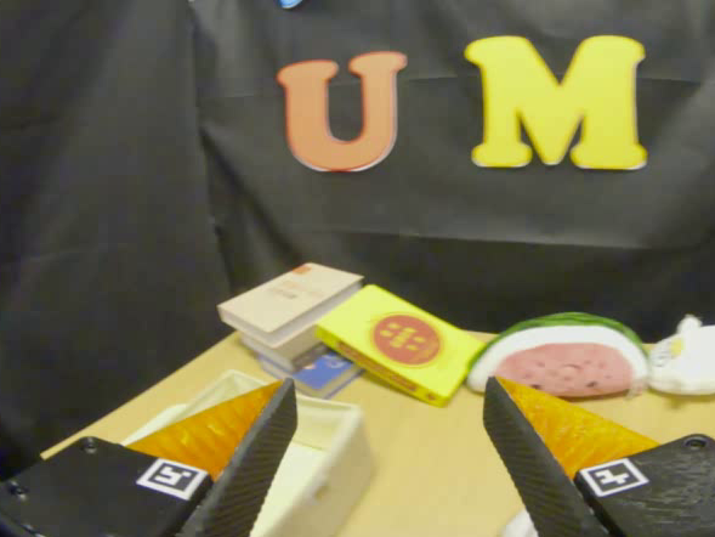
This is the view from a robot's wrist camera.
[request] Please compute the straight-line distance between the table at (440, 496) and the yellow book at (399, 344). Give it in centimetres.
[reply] I get 30.7 cm.
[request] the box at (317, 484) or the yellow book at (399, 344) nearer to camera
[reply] The box is closer to the camera.
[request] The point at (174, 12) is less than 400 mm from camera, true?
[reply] Nope.
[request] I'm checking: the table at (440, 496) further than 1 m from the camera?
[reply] Nope.
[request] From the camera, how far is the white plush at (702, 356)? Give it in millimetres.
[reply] Somewhere near 404 mm.
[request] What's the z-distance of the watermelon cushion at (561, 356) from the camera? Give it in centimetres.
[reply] 51.4 cm.
